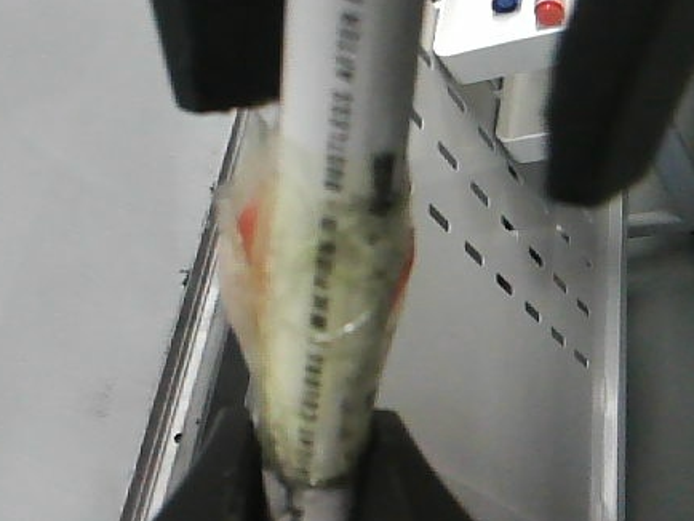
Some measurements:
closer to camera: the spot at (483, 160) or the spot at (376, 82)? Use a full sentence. Comparing how far the spot at (483, 160) and the spot at (376, 82) are from the camera, the nearer is the spot at (376, 82).
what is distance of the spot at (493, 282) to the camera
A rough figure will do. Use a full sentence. From the lens, the spot at (493, 282) is about 46 cm away.
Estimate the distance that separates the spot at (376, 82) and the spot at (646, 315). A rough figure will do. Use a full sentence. As the crow flies, the spot at (376, 82) to the spot at (646, 315) is 101 cm.
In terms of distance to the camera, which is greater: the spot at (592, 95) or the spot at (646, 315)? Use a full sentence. Seen from the camera, of the spot at (592, 95) and the spot at (646, 315) the further one is the spot at (646, 315).
